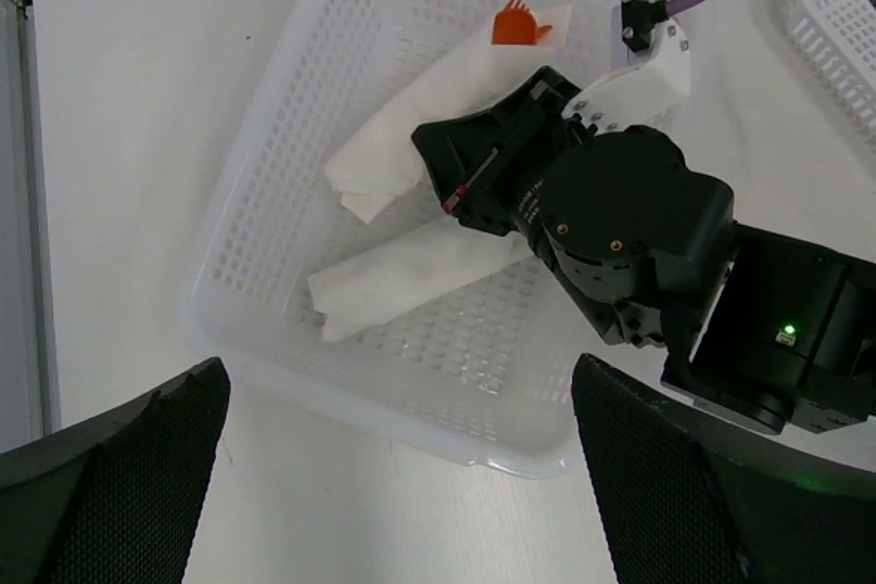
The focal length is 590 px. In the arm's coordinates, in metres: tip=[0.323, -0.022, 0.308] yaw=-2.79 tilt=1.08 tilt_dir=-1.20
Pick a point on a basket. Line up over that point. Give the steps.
Basket: pixel (277, 158)
Spot straight below the gripper: (408, 396)
Error right in the picture ≈ -0.085 m
Error up in the picture ≈ 0.158 m
Picture right, in the arm's axes = (cos(yaw), sin(yaw)) = (cos(-2.79), sin(-2.79)) = (-0.939, -0.344)
Picture up, in the arm's axes = (-sin(yaw), cos(yaw)) = (0.344, -0.939)
Move = error right × picture right + error up × picture up = -0.085 × (-0.939, -0.344) + 0.158 × (0.344, -0.939) = (0.134, -0.119) m
New position = tip + move = (0.323, -0.022) + (0.134, -0.119) = (0.457, -0.141) m
Length of the move = √(0.134² + (-0.119)²) = 0.179 m
Lined up before the move (within 0.02 m)? 0.179 ≥ 0.02, so no
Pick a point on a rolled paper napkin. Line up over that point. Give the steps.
Rolled paper napkin: pixel (402, 121)
Spot straight below the gripper: (408, 396)
Error right in the picture ≈ 0.000 m
Error up in the picture ≈ 0.188 m
Picture right, in the arm's axes = (cos(yaw), sin(yaw)) = (cos(-2.79), sin(-2.79)) = (-0.939, -0.344)
Picture up, in the arm's axes = (-sin(yaw), cos(yaw)) = (0.344, -0.939)
Move = error right × picture right + error up × picture up = 0.000 × (-0.939, -0.344) + 0.188 × (0.344, -0.939) = (0.065, -0.177) m
New position = tip + move = (0.323, -0.022) + (0.065, -0.177) = (0.388, -0.199) m
Length of the move = √(0.065² + (-0.177)²) = 0.189 m
Lined up before the move (within 0.02 m)? 0.189 ≥ 0.02, so no
